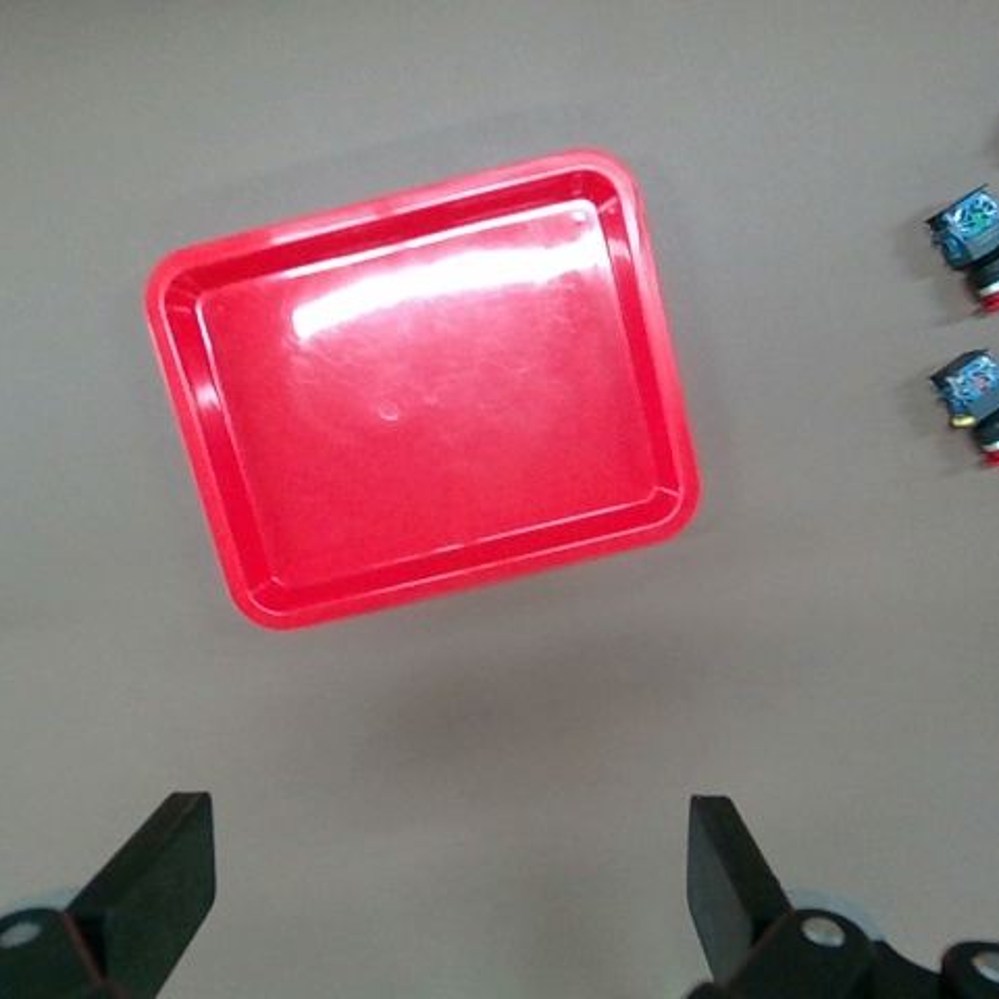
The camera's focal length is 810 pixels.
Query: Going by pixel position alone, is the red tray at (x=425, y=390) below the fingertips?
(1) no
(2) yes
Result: 1
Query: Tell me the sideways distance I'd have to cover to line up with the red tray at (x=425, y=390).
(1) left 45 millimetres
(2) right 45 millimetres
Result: 1
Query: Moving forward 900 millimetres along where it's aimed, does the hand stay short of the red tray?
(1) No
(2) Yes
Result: 1
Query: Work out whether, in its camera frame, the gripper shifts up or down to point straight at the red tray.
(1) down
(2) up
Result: 2
